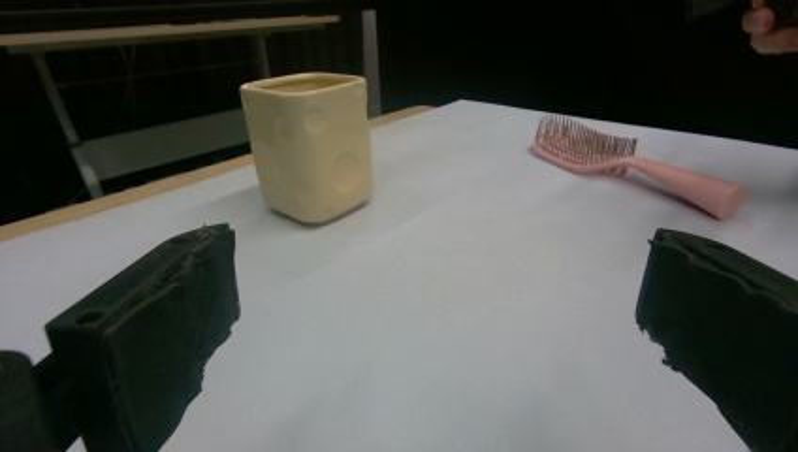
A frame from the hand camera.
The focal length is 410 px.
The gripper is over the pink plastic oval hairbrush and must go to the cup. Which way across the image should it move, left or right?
Left.
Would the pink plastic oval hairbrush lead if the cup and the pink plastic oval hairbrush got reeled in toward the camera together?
No.
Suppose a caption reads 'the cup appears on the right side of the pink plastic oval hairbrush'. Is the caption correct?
No.
